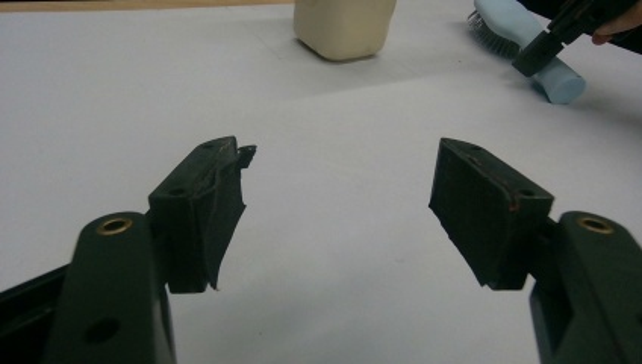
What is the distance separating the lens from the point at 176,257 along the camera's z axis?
0.078 metres

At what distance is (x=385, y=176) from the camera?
21.5 cm

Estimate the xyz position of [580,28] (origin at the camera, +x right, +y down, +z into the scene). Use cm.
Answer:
(22.5, -13.4, 28.3)

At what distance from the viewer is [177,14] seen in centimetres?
37.2

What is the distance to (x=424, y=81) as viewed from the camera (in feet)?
1.079

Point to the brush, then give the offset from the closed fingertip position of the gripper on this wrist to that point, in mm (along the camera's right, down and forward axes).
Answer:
[509,18], offset (225, -194, 290)

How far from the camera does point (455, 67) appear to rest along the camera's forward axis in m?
0.368

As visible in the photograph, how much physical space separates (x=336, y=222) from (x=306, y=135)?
8.0 centimetres

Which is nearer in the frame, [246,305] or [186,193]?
[186,193]

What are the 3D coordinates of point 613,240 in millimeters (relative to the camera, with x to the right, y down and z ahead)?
(60, 12, 67)

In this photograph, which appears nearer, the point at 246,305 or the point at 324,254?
the point at 246,305

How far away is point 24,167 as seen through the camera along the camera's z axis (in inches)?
7.05

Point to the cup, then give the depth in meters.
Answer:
[344, 25], 0.300 meters

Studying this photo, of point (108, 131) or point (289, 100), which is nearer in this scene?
point (108, 131)

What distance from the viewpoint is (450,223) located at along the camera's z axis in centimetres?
10.3

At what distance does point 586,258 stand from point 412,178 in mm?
158

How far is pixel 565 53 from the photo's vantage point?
451 millimetres

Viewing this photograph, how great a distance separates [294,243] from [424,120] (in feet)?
0.549

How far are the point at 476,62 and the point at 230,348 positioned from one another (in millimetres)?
396
